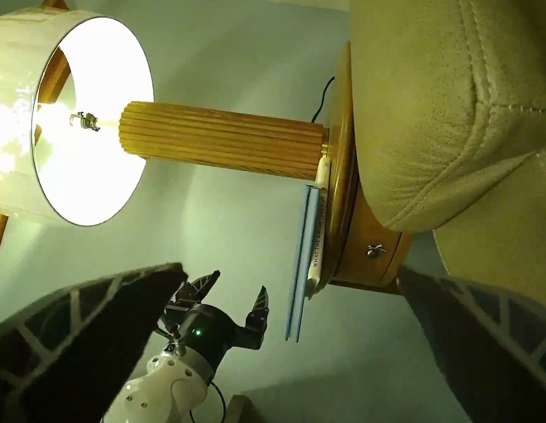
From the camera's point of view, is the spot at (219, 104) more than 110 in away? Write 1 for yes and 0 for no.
0
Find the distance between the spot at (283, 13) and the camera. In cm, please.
125.3 cm or so.
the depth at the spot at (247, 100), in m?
Close to 1.138 m.
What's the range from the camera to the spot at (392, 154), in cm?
The camera is 19.9 cm from the spot at (392, 154).
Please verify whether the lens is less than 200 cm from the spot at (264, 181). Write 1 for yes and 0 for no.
1
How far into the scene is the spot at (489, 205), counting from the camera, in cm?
Depth: 17.6 cm.
